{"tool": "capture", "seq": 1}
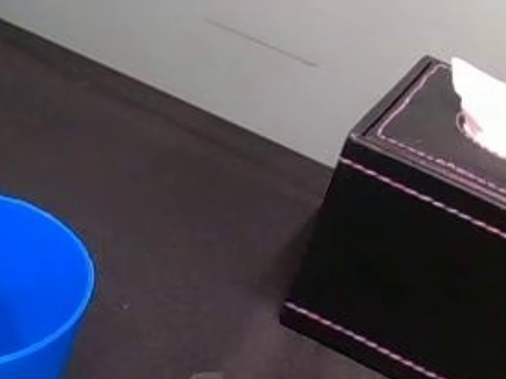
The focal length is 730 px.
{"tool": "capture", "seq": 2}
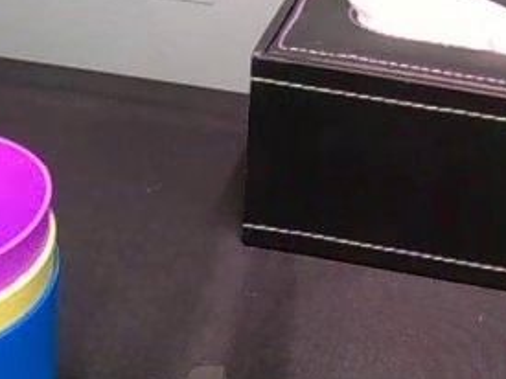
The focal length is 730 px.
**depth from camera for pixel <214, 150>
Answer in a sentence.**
The depth is 0.405m.

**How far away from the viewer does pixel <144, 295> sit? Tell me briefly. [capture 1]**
Maybe 0.308m.

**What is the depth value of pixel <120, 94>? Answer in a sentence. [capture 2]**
Its depth is about 0.451m.

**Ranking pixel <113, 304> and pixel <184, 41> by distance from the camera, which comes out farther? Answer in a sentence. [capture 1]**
Pixel <184, 41> is deeper.

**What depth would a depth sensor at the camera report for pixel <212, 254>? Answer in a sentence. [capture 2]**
That's 0.332m.

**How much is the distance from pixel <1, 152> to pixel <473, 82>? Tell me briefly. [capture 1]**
About 0.228m.

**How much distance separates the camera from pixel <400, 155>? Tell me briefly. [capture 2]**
0.292m, roughly.

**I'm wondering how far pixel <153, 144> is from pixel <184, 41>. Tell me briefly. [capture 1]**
approx 0.357m

